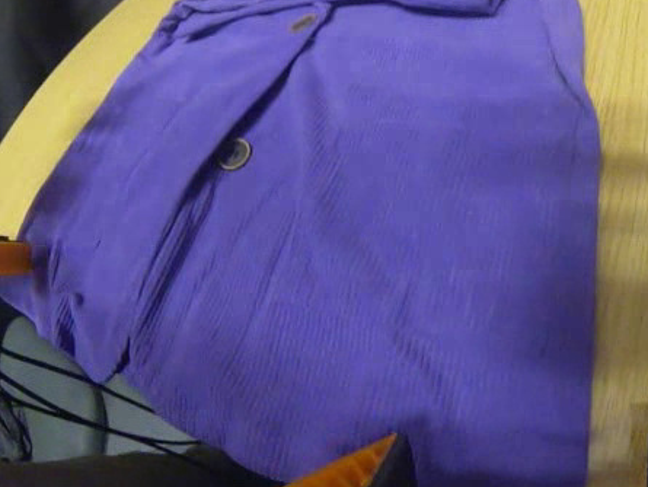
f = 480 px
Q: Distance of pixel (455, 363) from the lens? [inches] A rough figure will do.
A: 6 in.
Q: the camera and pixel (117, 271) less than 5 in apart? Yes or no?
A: No.
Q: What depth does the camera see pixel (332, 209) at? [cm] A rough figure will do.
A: 21 cm.
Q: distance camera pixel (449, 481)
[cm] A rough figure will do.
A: 14 cm.
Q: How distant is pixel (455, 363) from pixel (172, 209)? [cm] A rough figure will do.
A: 17 cm.
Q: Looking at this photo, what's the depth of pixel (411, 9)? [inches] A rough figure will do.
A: 11 in.
